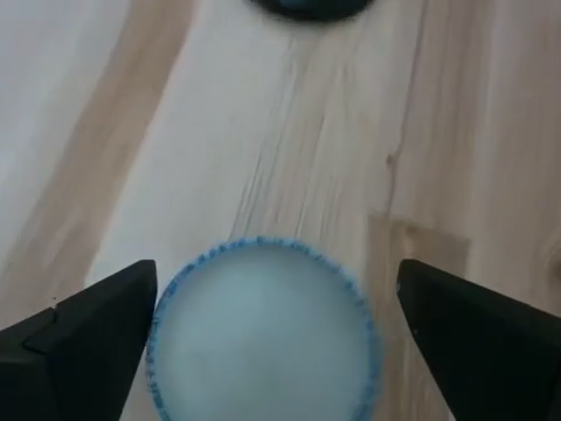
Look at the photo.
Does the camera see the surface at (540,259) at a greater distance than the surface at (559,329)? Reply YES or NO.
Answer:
YES
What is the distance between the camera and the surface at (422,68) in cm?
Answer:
Approx. 18.3 centimetres
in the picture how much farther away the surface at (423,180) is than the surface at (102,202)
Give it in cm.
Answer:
Approx. 2.3 centimetres
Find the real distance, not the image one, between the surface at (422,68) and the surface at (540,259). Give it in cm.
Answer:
Approx. 9.7 centimetres
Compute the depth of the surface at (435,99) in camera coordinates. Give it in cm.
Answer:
Approx. 17.9 centimetres
